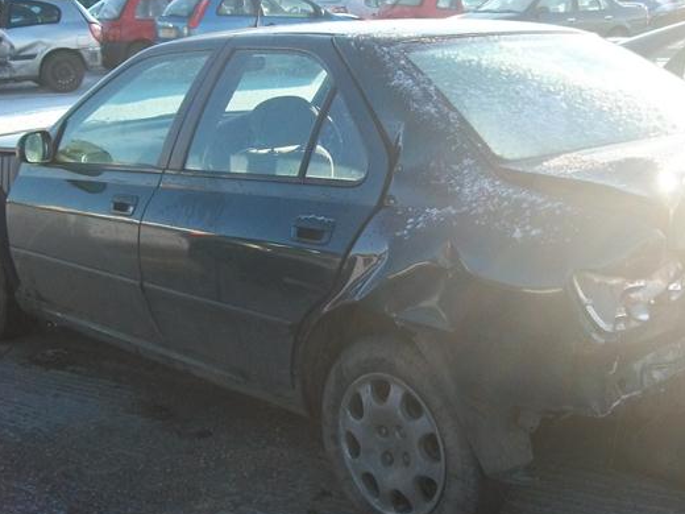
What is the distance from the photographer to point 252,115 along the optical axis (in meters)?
4.21

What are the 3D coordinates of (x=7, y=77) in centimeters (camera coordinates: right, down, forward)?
(-527, -283, 1800)

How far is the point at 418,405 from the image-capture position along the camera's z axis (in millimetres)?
3397

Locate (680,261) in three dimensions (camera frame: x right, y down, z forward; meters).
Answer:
(0.93, 0.01, 3.09)

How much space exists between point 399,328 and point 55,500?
1428 mm

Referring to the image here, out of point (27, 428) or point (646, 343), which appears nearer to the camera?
point (646, 343)

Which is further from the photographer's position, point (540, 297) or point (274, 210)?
point (274, 210)

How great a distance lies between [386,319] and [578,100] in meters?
1.18

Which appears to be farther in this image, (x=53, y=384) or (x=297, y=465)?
(x=53, y=384)

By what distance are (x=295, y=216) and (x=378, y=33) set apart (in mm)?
757

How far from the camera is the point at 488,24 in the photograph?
4514 mm

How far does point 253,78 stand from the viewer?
428cm

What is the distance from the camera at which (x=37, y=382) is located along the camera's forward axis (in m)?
5.18

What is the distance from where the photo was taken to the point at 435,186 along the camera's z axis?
3.40 meters

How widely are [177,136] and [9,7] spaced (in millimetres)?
14784

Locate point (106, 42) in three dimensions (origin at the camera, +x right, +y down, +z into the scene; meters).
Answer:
(-4.52, -4.10, 21.81)

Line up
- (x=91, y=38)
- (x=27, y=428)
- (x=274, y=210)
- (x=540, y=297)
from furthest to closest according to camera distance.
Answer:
(x=91, y=38) > (x=27, y=428) > (x=274, y=210) > (x=540, y=297)

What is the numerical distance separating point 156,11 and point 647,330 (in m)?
19.9

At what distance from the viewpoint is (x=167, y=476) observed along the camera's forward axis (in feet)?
13.5

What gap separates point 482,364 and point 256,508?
3.68 ft

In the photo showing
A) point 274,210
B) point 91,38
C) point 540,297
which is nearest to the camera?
point 540,297

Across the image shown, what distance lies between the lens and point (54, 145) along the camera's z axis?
5118 millimetres

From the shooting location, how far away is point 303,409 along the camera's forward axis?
3905 mm
